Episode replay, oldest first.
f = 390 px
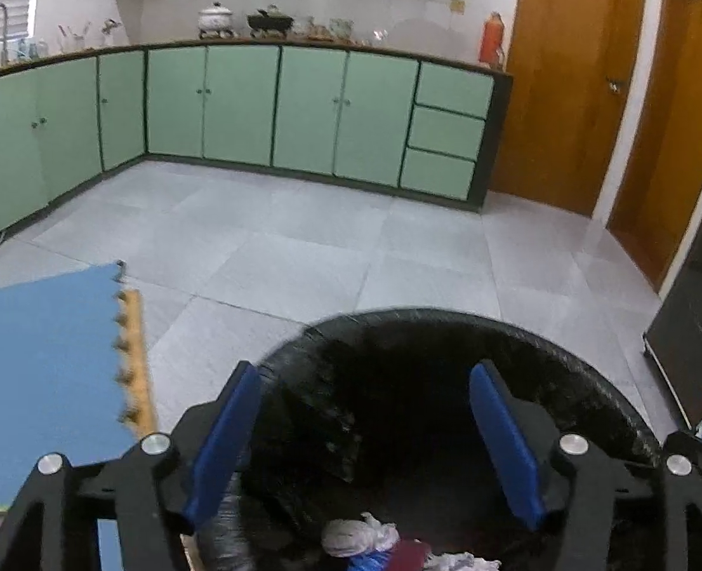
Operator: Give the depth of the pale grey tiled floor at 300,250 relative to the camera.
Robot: 1.49 m
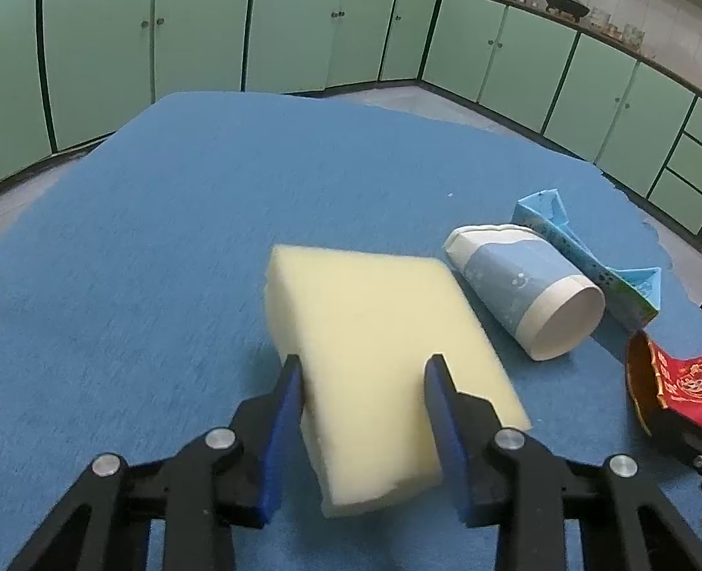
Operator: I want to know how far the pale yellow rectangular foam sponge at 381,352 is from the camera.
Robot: 0.13 m
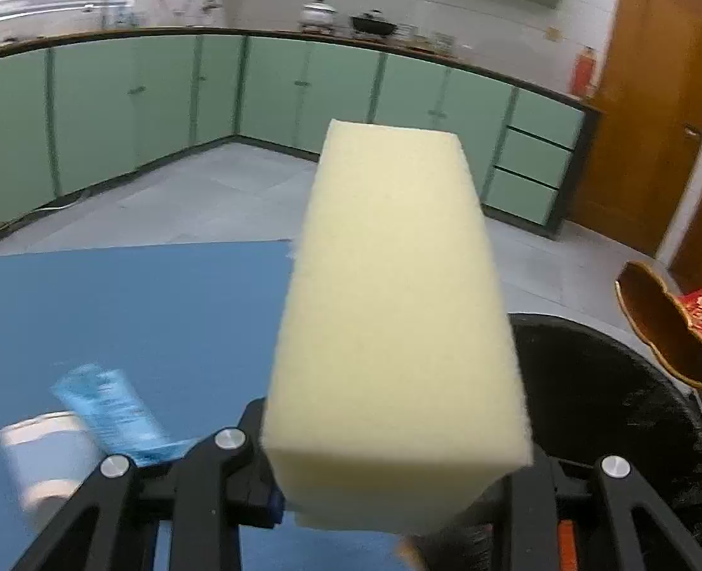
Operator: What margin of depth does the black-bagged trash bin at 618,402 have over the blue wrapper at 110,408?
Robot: 0.15 m
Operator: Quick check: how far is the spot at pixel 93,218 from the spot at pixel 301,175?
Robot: 1.14 m
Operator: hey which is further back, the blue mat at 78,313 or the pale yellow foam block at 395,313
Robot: The blue mat
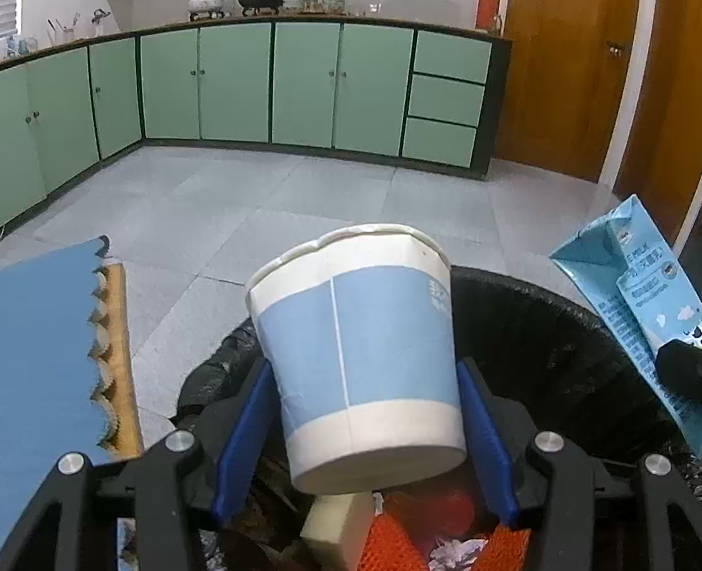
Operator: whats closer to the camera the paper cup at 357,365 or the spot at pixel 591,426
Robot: The paper cup at 357,365
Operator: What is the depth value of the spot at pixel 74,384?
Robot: 0.20 m
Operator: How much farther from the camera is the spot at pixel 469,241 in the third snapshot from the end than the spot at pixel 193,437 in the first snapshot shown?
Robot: 0.12 m
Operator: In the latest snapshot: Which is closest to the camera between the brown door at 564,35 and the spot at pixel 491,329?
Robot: The spot at pixel 491,329
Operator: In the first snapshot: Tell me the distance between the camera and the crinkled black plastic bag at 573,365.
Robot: 0.31 m
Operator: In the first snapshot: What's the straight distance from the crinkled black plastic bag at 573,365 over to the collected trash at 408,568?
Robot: 0.28 m
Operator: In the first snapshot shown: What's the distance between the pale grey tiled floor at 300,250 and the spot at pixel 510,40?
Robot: 1.86 m
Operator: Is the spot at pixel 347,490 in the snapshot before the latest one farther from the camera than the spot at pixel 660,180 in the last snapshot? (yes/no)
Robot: No
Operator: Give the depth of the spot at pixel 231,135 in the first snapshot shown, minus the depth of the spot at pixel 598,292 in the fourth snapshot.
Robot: 1.95 m
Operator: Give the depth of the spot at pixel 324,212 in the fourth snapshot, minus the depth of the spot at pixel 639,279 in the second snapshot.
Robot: 1.33 m
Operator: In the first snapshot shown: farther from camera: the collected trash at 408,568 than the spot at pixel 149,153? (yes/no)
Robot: No
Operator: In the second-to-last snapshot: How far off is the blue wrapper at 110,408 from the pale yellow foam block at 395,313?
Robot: 0.24 m
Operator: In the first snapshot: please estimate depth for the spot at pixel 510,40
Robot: 1.93 m
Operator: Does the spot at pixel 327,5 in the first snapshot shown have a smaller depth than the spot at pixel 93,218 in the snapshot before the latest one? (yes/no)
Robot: No
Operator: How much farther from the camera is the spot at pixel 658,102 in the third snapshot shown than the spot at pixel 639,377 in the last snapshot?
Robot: 1.49 m
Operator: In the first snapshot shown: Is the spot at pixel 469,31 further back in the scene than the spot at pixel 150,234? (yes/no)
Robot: Yes
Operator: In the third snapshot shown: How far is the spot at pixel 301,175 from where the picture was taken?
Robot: 2.11 m
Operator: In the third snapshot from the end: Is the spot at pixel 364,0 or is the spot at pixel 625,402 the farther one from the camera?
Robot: The spot at pixel 364,0
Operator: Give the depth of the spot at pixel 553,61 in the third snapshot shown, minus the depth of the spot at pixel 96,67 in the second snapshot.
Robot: 0.90 m
